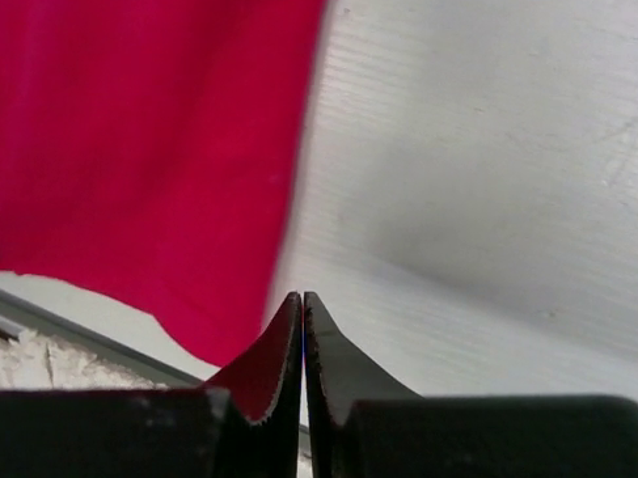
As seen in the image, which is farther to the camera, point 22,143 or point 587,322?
point 22,143

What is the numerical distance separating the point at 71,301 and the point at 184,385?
6.8 centimetres

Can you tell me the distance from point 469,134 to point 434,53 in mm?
24

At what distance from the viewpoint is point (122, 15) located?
149 mm

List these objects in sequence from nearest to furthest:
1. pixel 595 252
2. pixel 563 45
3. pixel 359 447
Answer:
pixel 359 447, pixel 563 45, pixel 595 252

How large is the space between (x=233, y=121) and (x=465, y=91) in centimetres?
6.9

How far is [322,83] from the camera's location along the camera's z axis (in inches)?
5.84

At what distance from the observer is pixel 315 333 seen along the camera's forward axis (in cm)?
11.0

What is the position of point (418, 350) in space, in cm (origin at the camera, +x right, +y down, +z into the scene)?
(3.5, 3.9, 18.2)

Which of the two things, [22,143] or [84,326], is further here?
[84,326]

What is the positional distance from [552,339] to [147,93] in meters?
0.149

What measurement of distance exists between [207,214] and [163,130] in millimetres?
32

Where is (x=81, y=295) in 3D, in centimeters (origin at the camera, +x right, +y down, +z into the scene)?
(-11.2, 2.6, 24.0)

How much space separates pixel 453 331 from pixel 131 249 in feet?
0.401

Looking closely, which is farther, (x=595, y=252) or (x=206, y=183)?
(x=206, y=183)

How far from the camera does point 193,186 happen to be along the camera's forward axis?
6.88 inches

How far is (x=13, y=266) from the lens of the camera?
21.1 centimetres

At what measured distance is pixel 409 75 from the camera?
13.9 cm

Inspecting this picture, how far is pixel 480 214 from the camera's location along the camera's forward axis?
0.150m

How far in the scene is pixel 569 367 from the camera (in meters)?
0.164

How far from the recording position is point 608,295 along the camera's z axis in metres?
0.148

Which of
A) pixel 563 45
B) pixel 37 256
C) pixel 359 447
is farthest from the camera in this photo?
pixel 37 256

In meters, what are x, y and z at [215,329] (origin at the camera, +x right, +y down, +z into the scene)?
(-0.040, 0.034, 0.197)
